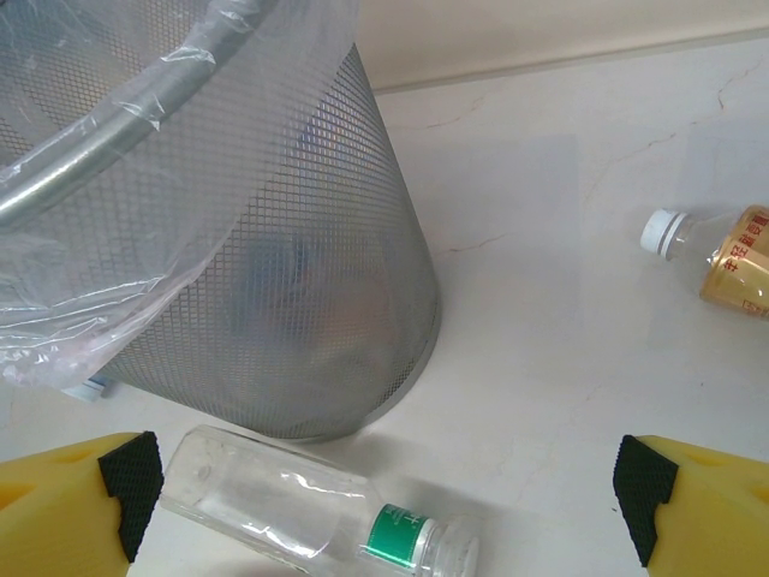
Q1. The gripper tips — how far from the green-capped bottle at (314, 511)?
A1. It measures 21.3 cm.

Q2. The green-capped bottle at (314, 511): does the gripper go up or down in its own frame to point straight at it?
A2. Move the gripper down.

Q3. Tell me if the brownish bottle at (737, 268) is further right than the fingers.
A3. yes

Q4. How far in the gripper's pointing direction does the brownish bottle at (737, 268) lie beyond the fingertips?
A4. I'd say 17.5 cm.

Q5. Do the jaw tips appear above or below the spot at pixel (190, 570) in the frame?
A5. The jaw tips appear above the spot at pixel (190, 570) in the frame.

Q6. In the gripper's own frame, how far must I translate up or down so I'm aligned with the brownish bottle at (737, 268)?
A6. Go 3.7 cm down.

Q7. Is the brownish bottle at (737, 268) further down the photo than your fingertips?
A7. No.

